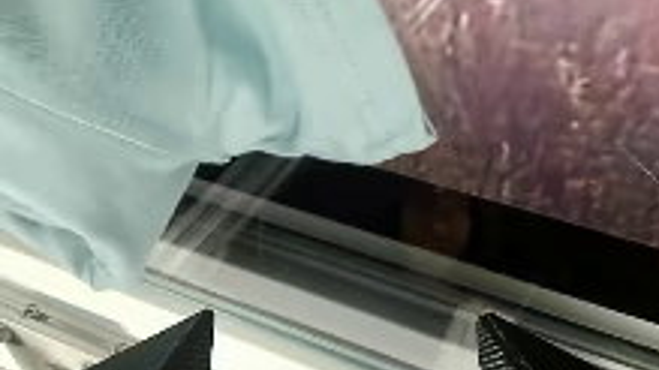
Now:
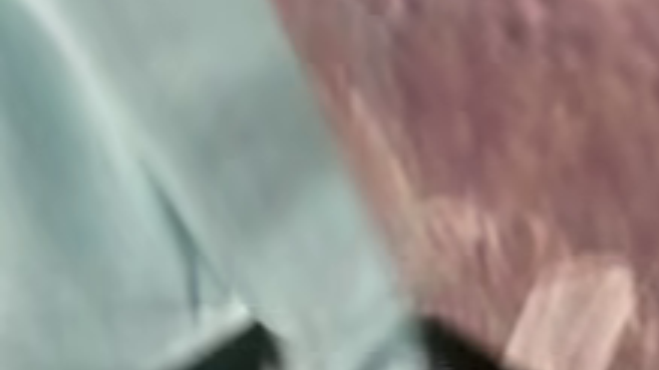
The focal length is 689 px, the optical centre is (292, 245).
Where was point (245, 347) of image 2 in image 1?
on the gripper
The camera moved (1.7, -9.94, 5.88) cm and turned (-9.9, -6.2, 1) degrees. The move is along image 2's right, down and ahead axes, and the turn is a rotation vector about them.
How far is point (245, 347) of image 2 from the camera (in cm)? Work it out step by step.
Same point in image 1: it moves with the camera, so can't triangulate
Depth by eye ≈ 14.9 cm
